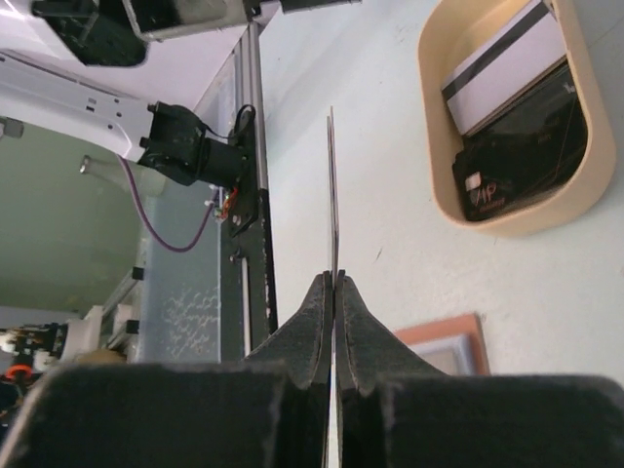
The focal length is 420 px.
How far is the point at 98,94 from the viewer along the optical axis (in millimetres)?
499

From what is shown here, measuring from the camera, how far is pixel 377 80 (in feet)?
1.393

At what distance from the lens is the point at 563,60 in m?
0.245

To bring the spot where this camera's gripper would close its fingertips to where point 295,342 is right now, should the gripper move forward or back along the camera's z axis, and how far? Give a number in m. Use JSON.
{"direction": "back", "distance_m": 0.064}

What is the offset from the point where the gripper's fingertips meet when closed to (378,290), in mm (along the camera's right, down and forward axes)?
(50, 31, 209)

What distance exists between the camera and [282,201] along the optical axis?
0.529 metres

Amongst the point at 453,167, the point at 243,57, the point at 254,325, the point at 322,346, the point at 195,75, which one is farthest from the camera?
the point at 195,75

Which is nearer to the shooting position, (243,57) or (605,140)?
(605,140)

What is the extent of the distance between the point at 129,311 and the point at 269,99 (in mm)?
622

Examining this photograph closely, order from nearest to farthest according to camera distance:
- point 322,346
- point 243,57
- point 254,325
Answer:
point 322,346, point 254,325, point 243,57

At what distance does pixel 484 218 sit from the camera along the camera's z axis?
26.4 cm

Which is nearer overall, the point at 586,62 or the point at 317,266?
the point at 586,62

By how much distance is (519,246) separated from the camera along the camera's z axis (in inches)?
10.38

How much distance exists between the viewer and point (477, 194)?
0.271 metres

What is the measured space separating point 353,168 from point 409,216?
0.102 m

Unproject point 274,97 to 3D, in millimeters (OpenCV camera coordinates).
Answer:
(-54, -198, 618)

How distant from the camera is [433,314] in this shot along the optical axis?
30.7 cm

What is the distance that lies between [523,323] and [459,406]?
255 mm

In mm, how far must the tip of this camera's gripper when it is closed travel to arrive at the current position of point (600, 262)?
169

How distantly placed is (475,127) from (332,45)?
289mm

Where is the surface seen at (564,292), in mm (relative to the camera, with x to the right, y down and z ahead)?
(147, 34, 235)

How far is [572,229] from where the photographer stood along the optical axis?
23.9 cm

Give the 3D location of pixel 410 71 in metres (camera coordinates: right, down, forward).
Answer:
(0.093, -0.152, 0.386)

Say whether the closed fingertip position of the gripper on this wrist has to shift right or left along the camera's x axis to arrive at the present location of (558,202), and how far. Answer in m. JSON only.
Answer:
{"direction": "right", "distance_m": 0.120}

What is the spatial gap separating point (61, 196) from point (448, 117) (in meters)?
1.637

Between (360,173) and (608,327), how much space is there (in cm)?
25.5

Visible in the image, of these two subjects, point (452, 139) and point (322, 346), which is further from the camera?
point (452, 139)
